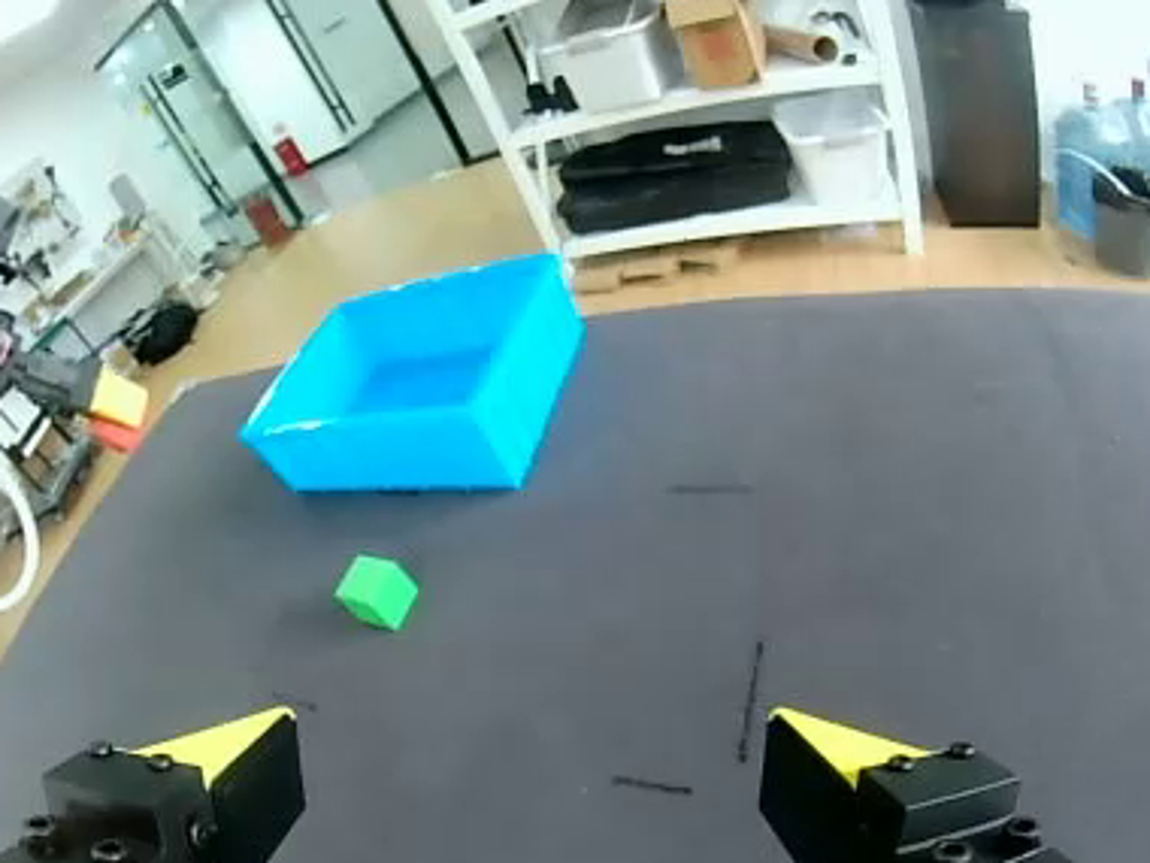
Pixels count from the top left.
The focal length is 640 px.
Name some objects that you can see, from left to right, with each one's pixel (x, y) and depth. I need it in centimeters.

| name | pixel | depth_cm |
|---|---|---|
| black bag | [164, 328] | 339.6 |
| green cube | [376, 591] | 35.3 |
| blue plastic bin | [446, 383] | 51.5 |
| black bag | [667, 174] | 169.8 |
| white metal shelf | [785, 80] | 125.5 |
| white metal shelf | [797, 213] | 158.9 |
| white plastic storage box | [836, 140] | 138.7 |

